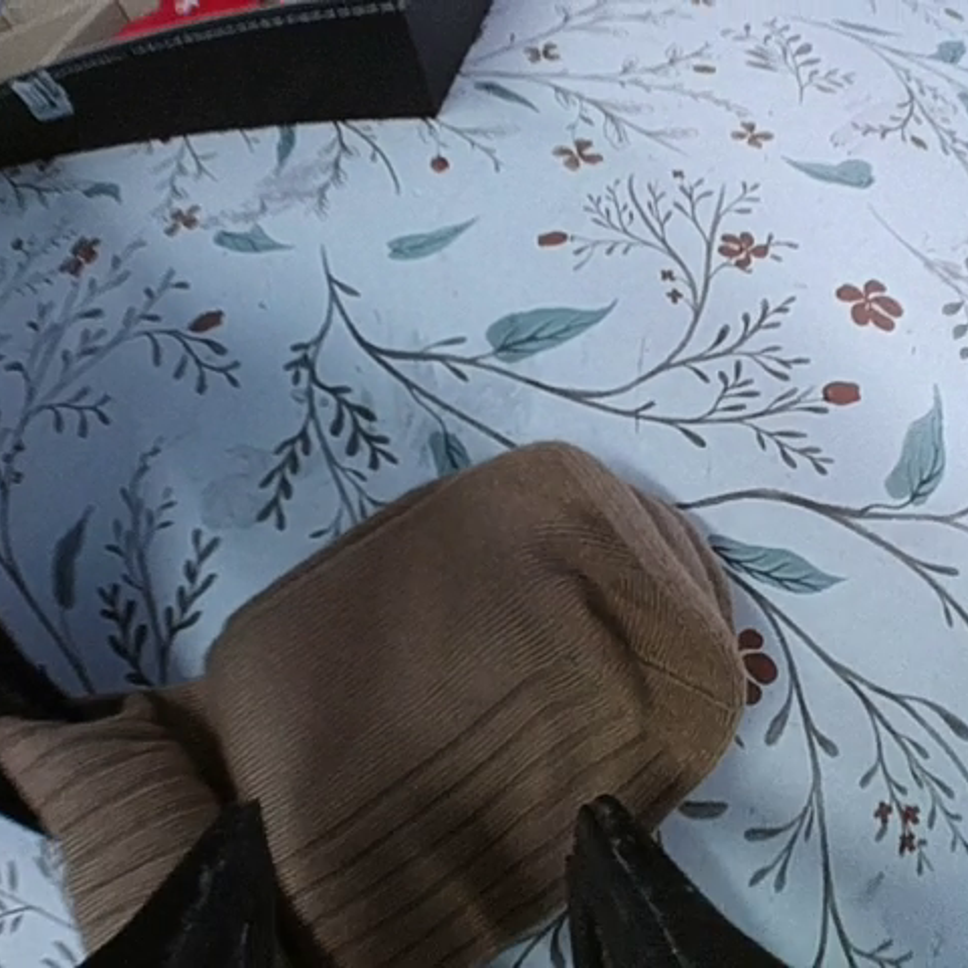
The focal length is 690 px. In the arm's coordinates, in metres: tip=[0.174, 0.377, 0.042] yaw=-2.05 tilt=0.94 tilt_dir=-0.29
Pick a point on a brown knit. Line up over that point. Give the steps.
Brown knit: at (505, 654)
Where the gripper would land: (446, 827)
Gap right in the image ≈ 0.012 m
Gap up in the image ≈ 0.030 m
Image right, in the arm's axes = (cos(yaw), sin(yaw)) = (cos(-2.05), sin(-2.05)) = (-0.461, -0.887)
Image up, in the arm's axes = (-sin(yaw), cos(yaw)) = (0.887, -0.461)
Move = gap right × image right + gap up × image up = 0.012 × (-0.461, -0.887) + 0.030 × (0.887, -0.461) = (0.021, -0.024) m
Goal = tip + move = (0.174, 0.377) + (0.021, -0.024) = (0.195, 0.353) m
Distance to move = √(0.021² + (-0.024)²) = 0.032 m
Lined up to begin with (within 0.02 m)? 0.032 ≥ 0.02, so no
